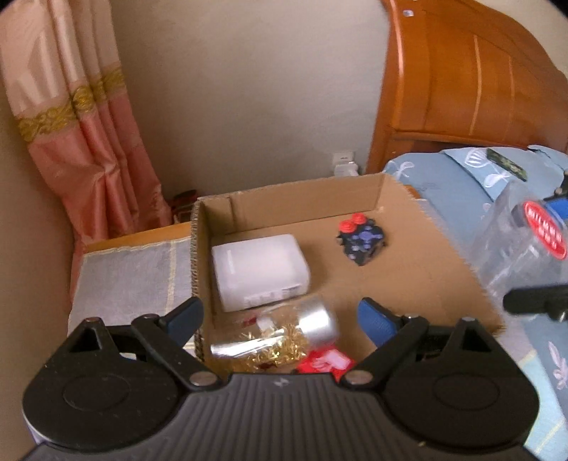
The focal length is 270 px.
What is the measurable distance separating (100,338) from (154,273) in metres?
0.241

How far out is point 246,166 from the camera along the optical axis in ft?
2.838

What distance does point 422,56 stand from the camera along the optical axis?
20.64 inches

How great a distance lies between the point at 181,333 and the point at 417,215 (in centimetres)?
27.6

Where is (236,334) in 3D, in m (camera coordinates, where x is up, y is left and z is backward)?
(-0.086, 0.040, -0.224)

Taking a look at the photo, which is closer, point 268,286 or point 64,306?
point 268,286

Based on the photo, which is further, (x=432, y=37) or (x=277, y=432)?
(x=432, y=37)

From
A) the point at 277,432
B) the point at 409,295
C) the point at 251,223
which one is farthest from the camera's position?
the point at 251,223

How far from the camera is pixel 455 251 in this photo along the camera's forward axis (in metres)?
0.224

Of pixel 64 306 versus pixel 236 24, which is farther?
pixel 236 24

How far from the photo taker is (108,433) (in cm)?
3.4

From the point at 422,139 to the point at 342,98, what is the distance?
0.289m

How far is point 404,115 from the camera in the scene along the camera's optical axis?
2.055 feet

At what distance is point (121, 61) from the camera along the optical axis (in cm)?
50.1

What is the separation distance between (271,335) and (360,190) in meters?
0.226

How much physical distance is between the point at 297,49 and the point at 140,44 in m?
0.442

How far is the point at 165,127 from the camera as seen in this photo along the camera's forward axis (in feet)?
2.262

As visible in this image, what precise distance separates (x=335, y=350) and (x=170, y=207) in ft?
2.500

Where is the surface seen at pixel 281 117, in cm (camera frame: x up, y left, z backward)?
(37.7, 0.0, -76.7)

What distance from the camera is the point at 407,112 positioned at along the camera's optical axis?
620 mm

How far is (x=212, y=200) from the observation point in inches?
11.35

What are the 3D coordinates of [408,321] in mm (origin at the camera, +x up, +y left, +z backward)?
(-34, -52, -95)

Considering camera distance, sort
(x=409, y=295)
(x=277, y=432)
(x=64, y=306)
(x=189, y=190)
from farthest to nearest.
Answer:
(x=189, y=190)
(x=64, y=306)
(x=409, y=295)
(x=277, y=432)
